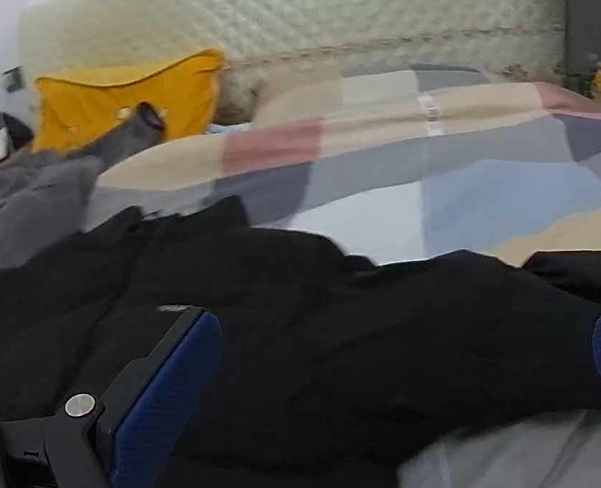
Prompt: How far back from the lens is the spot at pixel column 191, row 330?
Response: 4.3 inches.

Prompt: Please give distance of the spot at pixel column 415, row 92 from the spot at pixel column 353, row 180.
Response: 13.7 inches.

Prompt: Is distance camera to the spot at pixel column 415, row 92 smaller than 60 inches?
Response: Yes.

